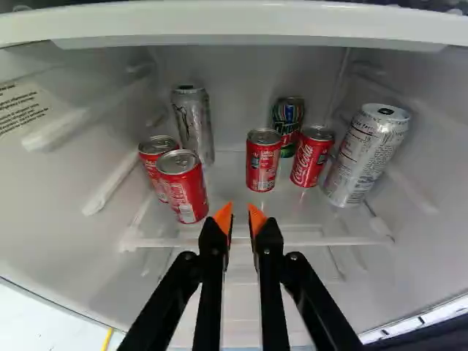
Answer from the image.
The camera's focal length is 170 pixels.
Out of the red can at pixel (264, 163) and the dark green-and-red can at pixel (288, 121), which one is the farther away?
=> Looks like the dark green-and-red can.
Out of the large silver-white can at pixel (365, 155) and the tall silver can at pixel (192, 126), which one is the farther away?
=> Looks like the tall silver can.
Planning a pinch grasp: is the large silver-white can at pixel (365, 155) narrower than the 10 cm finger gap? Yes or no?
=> Yes.
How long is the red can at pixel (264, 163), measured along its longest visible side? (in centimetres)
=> Roughly 11.2 cm at its longest.
